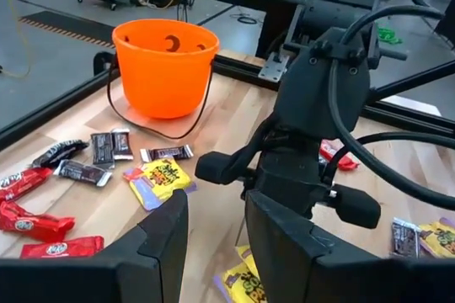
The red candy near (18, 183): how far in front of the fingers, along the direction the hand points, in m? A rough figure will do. approximately 0.21 m
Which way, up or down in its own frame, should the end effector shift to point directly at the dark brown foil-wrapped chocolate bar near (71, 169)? down
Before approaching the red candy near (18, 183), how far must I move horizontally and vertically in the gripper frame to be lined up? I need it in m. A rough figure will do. left: 0.23 m and down: 0.10 m
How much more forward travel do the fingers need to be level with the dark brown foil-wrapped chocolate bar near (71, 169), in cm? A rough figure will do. approximately 25 cm
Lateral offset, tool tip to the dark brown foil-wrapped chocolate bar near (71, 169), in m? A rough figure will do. left: 0.18 m
